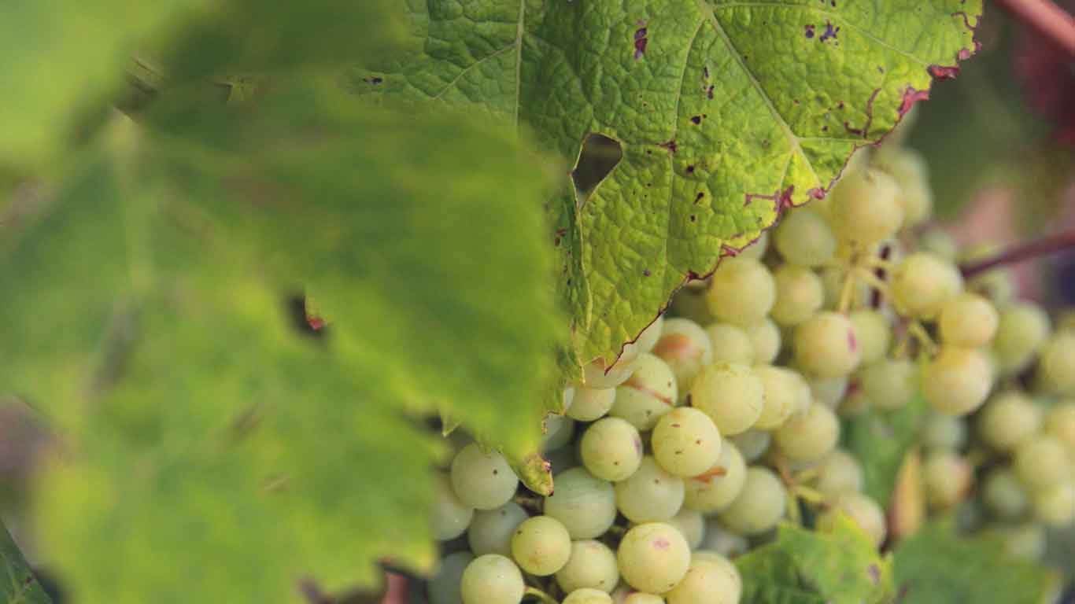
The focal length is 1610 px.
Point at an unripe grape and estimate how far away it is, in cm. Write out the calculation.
Pixel: (646, 393)
Endpoints: (630, 421), (663, 361)
Span in the image = √((663 − 630)² + (421 − 361)²) = 68 px
Physical span ≈ 1.3 cm
Distance = focal length × physical span / span in the image = 1610 × 1.3 / 68 = 30.8 cm
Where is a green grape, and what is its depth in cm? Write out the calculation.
Pixel: (866, 208)
Endpoints: (857, 247), (874, 170)
Span in the image = √((874 − 857)² + (247 − 170)²) = 79 px
Physical span ≈ 1.6 cm
Distance = focal length × physical span / span in the image = 1610 × 1.6 / 79 = 32.6 cm
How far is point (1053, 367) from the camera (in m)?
0.395
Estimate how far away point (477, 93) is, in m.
0.281
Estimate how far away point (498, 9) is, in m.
0.285
